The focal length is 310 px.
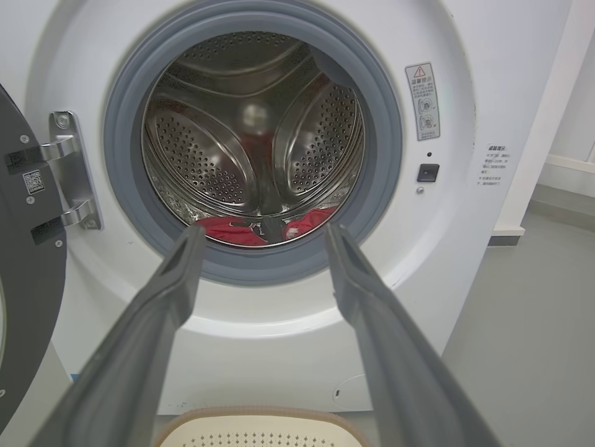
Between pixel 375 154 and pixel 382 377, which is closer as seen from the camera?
pixel 382 377

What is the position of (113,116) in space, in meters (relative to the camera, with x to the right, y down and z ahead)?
(-0.197, -0.115, 0.307)

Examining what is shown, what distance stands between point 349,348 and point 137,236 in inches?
13.95

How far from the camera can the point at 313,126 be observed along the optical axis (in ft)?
2.381

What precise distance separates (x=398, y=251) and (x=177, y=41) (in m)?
0.364

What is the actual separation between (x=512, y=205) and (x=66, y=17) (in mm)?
1298

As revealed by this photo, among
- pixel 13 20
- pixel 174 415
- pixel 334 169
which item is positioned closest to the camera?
pixel 13 20

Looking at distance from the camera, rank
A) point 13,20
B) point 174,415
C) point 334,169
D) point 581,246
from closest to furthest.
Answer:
point 13,20 → point 174,415 → point 334,169 → point 581,246

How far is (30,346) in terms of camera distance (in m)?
0.288

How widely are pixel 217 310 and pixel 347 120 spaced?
498 millimetres

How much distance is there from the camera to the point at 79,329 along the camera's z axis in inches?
16.39

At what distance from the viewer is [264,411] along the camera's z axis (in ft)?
1.452

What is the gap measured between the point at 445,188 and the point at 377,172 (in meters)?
0.089

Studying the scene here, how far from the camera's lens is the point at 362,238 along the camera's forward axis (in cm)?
41.2

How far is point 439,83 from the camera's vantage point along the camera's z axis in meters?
0.331

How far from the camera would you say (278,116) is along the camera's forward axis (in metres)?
0.701

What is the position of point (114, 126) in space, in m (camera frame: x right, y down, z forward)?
(-0.200, -0.106, 0.312)

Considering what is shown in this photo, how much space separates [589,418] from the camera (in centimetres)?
61.2

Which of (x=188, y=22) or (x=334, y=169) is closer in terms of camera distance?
(x=188, y=22)

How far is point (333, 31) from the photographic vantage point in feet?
0.964

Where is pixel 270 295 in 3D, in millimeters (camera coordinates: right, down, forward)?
(-40, 105, 448)

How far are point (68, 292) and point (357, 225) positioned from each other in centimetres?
39.4
